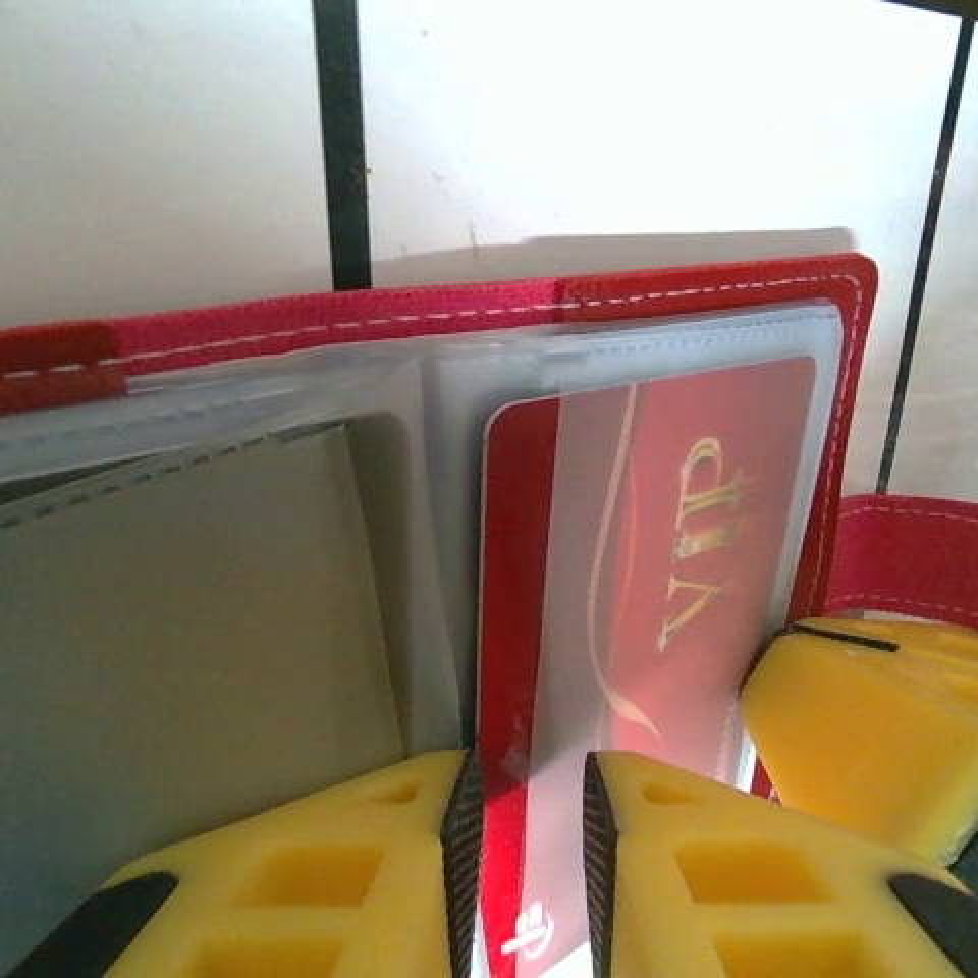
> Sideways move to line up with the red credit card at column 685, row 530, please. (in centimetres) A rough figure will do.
Approximately 2 cm to the right.
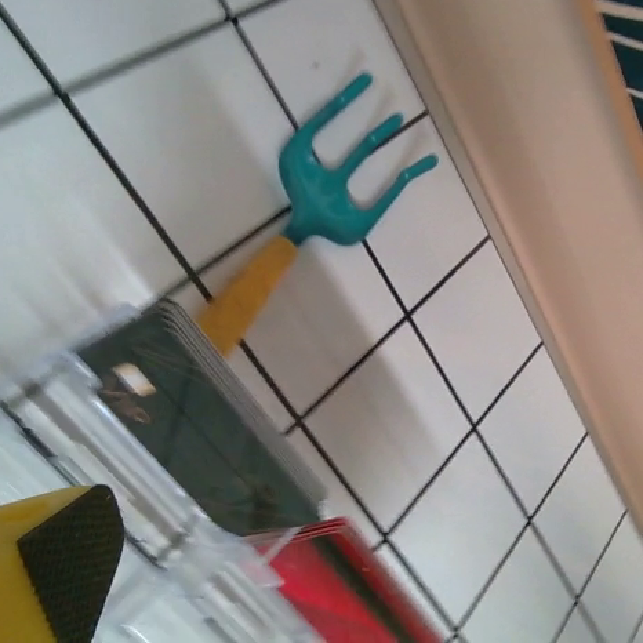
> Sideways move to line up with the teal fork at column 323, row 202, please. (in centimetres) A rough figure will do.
Approximately 3 cm to the left.
